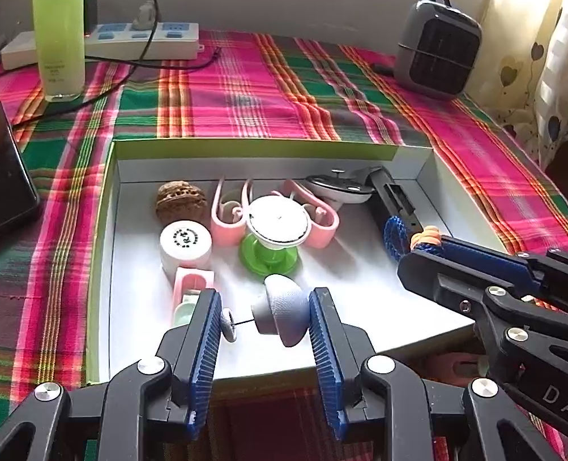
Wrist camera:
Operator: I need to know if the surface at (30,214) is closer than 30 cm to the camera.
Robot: Yes.
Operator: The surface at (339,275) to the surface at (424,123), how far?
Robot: The estimated distance from the surface at (424,123) to the surface at (339,275) is 26.5 cm.
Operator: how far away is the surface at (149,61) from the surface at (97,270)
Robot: The distance of the surface at (97,270) from the surface at (149,61) is about 30.2 cm.
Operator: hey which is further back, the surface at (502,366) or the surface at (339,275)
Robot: Between the surface at (502,366) and the surface at (339,275), the more distant from the lens is the surface at (339,275).
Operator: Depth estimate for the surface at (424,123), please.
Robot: The surface at (424,123) lies at roughly 37.6 cm from the camera.
